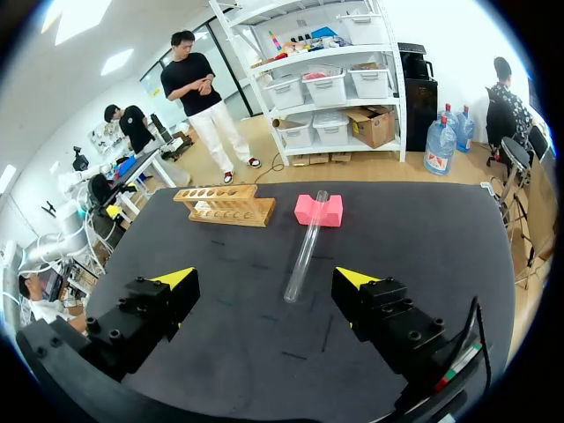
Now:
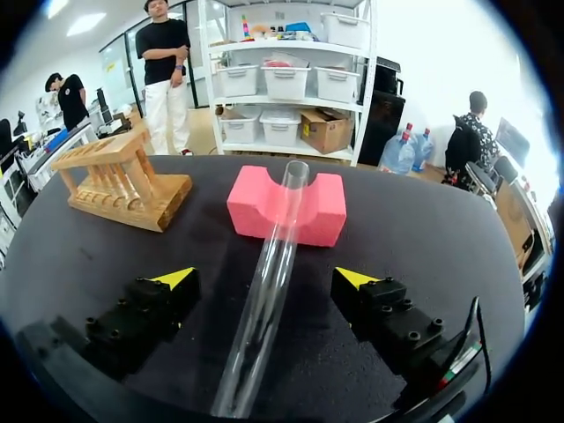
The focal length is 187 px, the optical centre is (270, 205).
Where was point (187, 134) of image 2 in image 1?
[247, 146]
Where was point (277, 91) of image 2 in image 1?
[321, 99]
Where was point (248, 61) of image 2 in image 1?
[289, 72]
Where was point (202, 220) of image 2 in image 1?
[284, 219]
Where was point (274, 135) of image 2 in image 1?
[328, 137]
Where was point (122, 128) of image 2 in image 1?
[184, 144]
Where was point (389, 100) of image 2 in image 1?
[422, 85]
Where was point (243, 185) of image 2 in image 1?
[300, 203]
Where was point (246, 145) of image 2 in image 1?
[305, 149]
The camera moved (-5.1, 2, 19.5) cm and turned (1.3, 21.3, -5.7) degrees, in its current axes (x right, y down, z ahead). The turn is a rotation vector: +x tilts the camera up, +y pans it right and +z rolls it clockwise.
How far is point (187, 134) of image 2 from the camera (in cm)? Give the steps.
Match in image 1: (247, 146)
Lens distortion: too large to triangulate
Depth by eye ≈ 161.6 cm
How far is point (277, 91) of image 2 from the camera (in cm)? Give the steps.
Match in image 1: (321, 99)
Lens distortion: too large to triangulate
Depth by eye ≈ 103.5 cm
